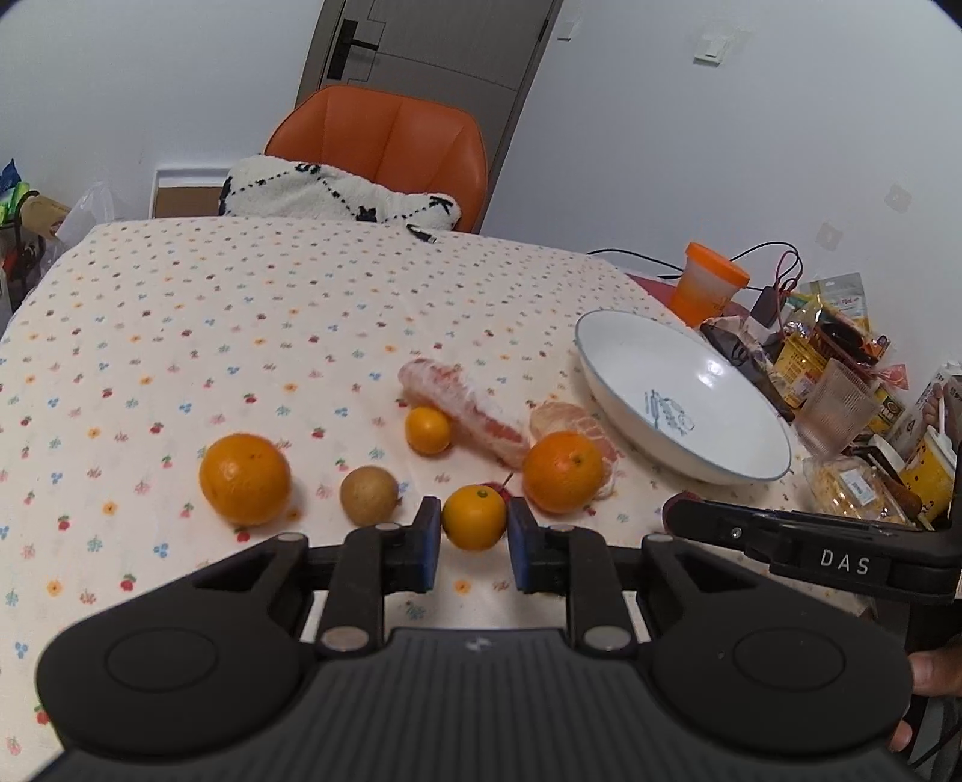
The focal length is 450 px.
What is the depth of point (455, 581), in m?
0.18
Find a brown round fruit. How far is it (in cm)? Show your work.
Location: (368, 495)
Edge pixels: (339, 501), (399, 489)
Size in the image = sqrt((399 - 339)^2 + (501 - 489)^2) = 61 px
True size ≈ 2.6 cm
Distance from the camera = focal length * true size / size in the image = 450 * 2.6 / 61 = 19.2 cm
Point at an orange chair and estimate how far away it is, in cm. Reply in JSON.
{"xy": [385, 145], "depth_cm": 83.8}
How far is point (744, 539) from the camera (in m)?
0.15
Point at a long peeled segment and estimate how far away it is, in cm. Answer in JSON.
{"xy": [463, 415], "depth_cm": 22.4}
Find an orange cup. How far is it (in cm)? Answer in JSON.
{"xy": [710, 289], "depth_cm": 53.7}
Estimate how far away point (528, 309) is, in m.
0.42
